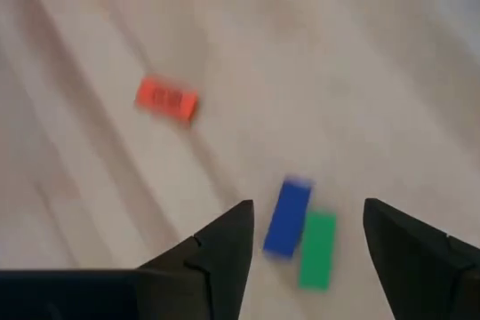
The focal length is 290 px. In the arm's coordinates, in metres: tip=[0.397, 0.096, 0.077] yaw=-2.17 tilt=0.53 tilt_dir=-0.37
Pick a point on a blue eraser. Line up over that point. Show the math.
Blue eraser: at (288, 220)
Where the gripper would land: (312, 208)
Error right in the image ≈ -0.015 m
Error up in the image ≈ -0.008 m
Image right, in the arm's axes = (cos(yaw), sin(yaw)) = (cos(-2.17), sin(-2.17)) = (-0.564, -0.826)
Image up, in the arm's axes = (-sin(yaw), cos(yaw)) = (0.826, -0.564)
Move = error right * image right + error up * image up = -0.015 * (-0.564, -0.826) + (-0.008) * (0.826, -0.564) = (0.002, 0.017) m
Goal = tip + move = (0.397, 0.096) + (0.002, 0.017) = (0.399, 0.113) m
Distance to move = sqrt(0.002^2 + 0.017^2) = 0.017 m
Lined up to begin with (within 0.02 m)? 0.017 < 0.02, so yes
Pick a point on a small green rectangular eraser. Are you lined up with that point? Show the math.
Small green rectangular eraser: at (317, 245)
Where the gripper would land: (312, 208)
Error right in the image ≈ 0.004 m
Error up in the image ≈ -0.023 m
Image right, in the arm's axes = (cos(yaw), sin(yaw)) = (cos(-2.17), sin(-2.17)) = (-0.564, -0.826)
Image up, in the arm's axes = (-sin(yaw), cos(yaw)) = (0.826, -0.564)
Move = error right * image right + error up * image up = 0.004 * (-0.564, -0.826) + (-0.023) * (0.826, -0.564) = (-0.021, 0.010) m
Goal = tip + move = (0.397, 0.096) + (-0.021, 0.010) = (0.376, 0.106) m
Distance to move = sqrt((-0.021)^2 + 0.010^2) = 0.023 m
Lined up (within 0.02 m)? 0.023 >= 0.02, so no
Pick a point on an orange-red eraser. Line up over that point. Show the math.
Orange-red eraser: at (165, 99)
Where the gripper would land: (312, 208)
Error right in the image ≈ -0.103 m
Error up in the image ≈ 0.077 m
Image right, in the arm's axes = (cos(yaw), sin(yaw)) = (cos(-2.17), sin(-2.17)) = (-0.564, -0.826)
Image up, in the arm's axes = (-sin(yaw), cos(yaw)) = (0.826, -0.564)
Move = error right * image right + error up * image up = -0.103 * (-0.564, -0.826) + 0.077 * (0.826, -0.564) = (0.122, 0.042) m
Goal = tip + move = (0.397, 0.096) + (0.122, 0.042) = (0.519, 0.138) m
Distance to move = sqrt(0.122^2 + 0.042^2) = 0.129 m
Lined up to begin with (within 0.02 m)? 0.129 >= 0.02, so no
